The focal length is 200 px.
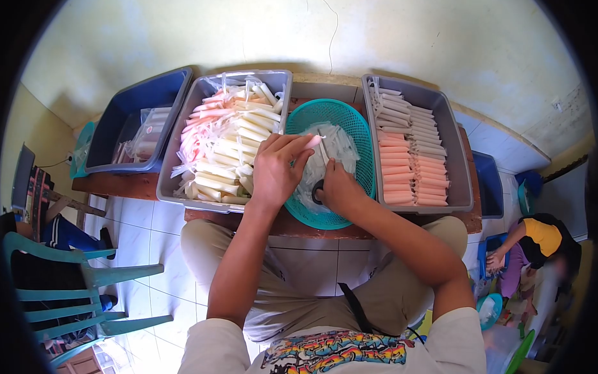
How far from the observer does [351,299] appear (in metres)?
0.464

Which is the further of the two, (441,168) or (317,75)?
(317,75)

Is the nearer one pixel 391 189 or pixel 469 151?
pixel 391 189

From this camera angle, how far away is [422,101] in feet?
1.688

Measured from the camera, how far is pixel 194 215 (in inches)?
19.55

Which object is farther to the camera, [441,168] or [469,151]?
[469,151]

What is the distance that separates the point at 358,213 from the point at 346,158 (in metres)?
0.193

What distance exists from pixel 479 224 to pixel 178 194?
3.178ft

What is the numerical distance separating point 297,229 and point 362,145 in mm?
273

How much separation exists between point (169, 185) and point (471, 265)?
55.41 inches

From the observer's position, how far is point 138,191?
1.767 feet

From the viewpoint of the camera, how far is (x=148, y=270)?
1.993 feet

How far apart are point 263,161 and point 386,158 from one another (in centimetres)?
34.4

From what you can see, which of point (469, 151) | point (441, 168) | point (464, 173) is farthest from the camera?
point (469, 151)

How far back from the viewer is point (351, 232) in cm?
48.1

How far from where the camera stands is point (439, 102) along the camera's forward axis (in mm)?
493

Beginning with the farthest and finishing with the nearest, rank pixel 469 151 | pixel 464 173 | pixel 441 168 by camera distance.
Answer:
1. pixel 469 151
2. pixel 441 168
3. pixel 464 173

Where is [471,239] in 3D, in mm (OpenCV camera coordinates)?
(995, 290, 772)

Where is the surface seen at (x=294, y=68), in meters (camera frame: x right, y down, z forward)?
(-0.013, -0.382, 0.553)

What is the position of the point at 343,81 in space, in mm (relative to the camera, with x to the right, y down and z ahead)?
(142, -340, 560)

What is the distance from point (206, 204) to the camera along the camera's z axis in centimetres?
37.8

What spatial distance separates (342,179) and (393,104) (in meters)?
0.302

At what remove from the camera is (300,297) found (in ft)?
1.457
